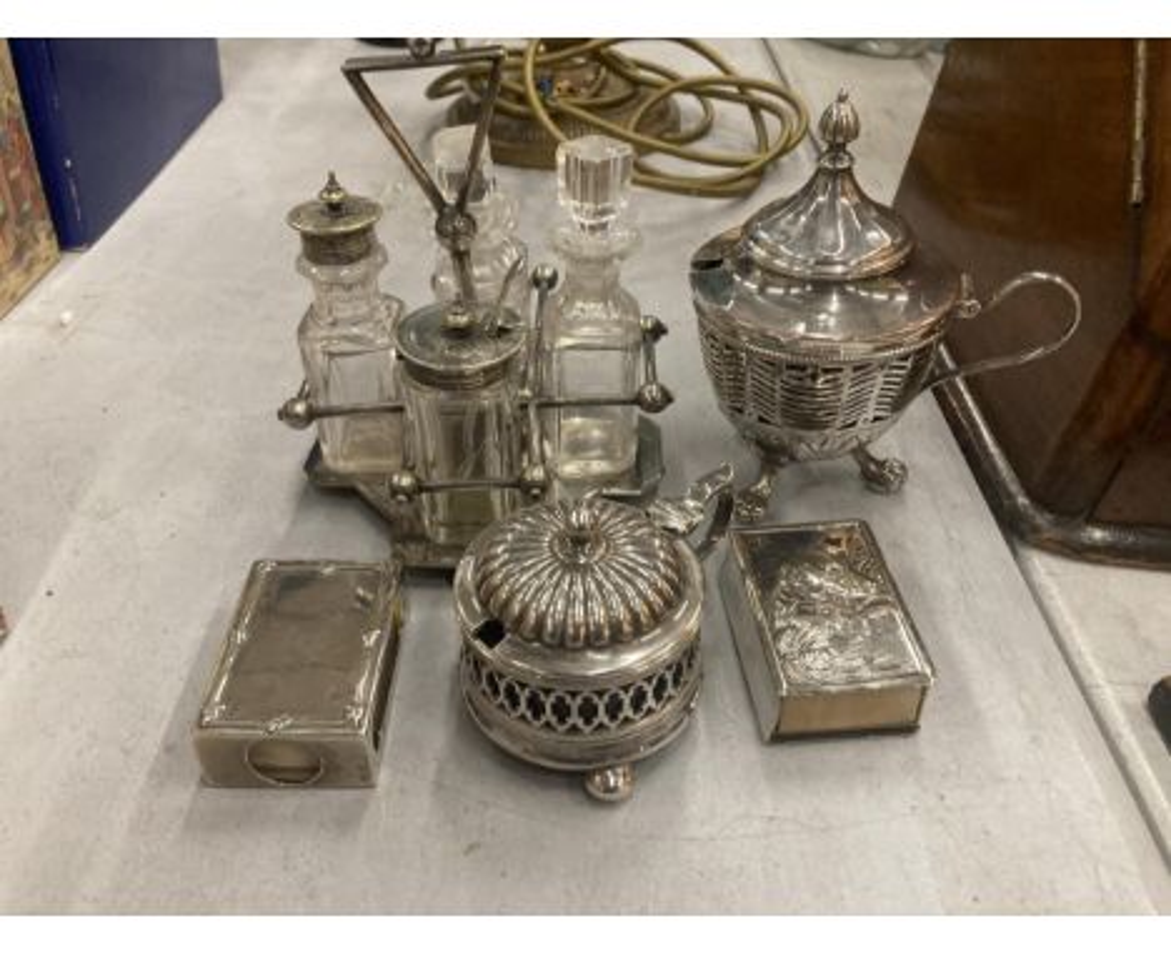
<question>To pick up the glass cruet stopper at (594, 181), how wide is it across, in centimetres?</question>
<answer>1.9 centimetres.</answer>
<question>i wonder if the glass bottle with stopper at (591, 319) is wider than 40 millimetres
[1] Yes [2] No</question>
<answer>[2]</answer>
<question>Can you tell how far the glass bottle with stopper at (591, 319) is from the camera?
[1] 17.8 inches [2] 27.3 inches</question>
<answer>[1]</answer>
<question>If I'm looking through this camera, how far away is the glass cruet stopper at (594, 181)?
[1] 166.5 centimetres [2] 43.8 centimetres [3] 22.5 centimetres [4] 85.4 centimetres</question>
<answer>[2]</answer>
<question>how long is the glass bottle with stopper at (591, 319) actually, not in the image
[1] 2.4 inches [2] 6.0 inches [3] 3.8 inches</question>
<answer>[3]</answer>
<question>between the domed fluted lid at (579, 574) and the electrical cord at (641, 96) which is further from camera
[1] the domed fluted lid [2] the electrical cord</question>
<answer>[2]</answer>
